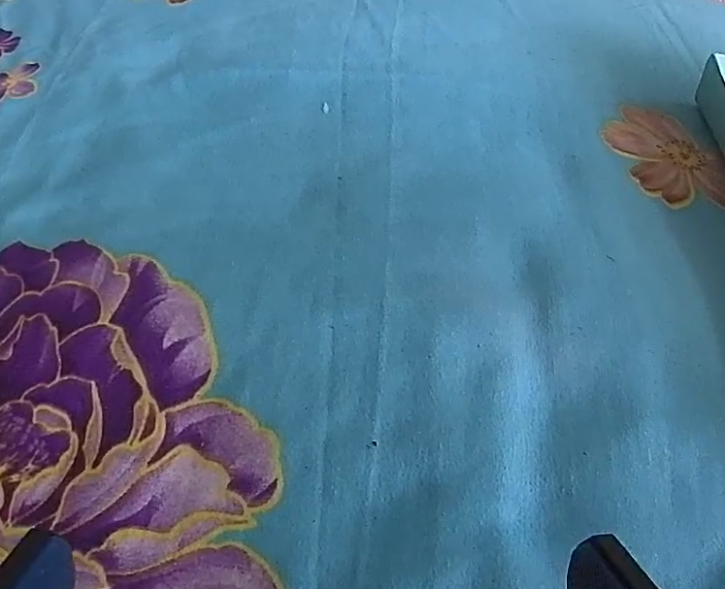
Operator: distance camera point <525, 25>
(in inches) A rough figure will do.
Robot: 12 inches.
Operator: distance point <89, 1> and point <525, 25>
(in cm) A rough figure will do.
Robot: 27 centimeters.
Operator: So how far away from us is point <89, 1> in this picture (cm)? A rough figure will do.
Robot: 33 centimeters.
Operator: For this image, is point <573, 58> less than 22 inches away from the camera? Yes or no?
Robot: Yes.
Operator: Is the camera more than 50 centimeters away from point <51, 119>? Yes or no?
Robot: No.
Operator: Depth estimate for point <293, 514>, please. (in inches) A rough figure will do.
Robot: 6 inches.
